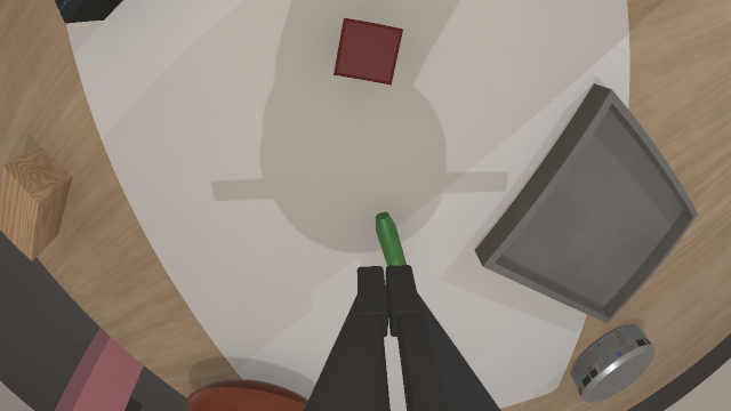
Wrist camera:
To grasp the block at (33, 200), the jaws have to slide left.
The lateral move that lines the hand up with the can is 19.9 centimeters right.
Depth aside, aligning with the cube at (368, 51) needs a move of 0.7 centimeters left and 8.9 centimeters up.
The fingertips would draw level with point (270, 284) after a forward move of 3.1 centimeters.
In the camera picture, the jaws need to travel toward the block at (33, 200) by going up.
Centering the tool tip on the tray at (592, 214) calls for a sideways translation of 12.4 centimeters right.
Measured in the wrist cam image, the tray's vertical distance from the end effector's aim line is 1.1 centimeters up.
